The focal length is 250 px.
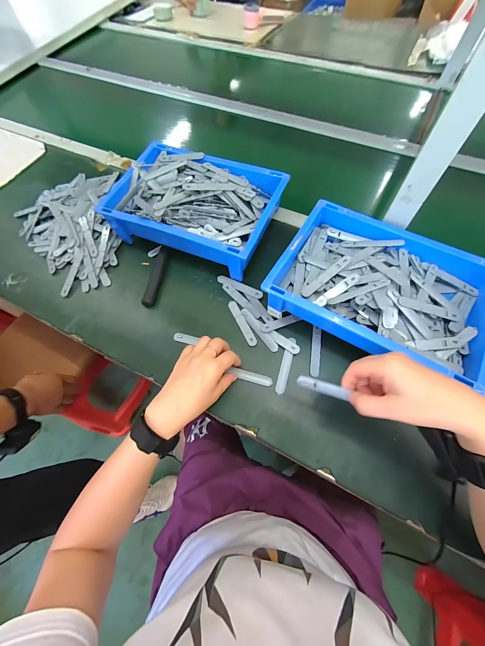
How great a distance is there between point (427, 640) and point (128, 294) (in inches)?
51.52

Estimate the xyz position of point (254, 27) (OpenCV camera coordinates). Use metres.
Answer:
(0.044, -1.121, 0.963)

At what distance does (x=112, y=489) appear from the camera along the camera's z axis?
0.304 metres

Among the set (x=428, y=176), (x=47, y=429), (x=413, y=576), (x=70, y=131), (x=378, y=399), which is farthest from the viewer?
(x=70, y=131)

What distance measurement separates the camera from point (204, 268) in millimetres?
501

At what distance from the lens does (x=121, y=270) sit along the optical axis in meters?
0.515

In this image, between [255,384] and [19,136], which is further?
[19,136]

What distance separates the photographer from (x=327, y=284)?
406 mm

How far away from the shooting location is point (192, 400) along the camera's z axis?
31.4cm

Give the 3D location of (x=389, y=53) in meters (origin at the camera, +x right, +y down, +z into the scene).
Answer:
(0.531, -0.971, 0.916)

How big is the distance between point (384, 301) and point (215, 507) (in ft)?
1.518

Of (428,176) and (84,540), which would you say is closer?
(84,540)

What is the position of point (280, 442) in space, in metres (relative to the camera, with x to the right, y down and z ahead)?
(0.055, 0.171, 0.364)

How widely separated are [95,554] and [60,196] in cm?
66.5

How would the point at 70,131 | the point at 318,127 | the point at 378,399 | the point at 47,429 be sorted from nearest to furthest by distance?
the point at 378,399, the point at 318,127, the point at 47,429, the point at 70,131

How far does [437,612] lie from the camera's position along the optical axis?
2.341 ft

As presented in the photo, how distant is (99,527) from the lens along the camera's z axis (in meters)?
0.290

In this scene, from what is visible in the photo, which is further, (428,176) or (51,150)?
(51,150)

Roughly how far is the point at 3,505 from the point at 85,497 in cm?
33.9

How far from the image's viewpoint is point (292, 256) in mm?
423

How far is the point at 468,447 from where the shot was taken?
239mm

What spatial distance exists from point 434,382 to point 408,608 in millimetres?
1112

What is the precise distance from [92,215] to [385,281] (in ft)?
1.869
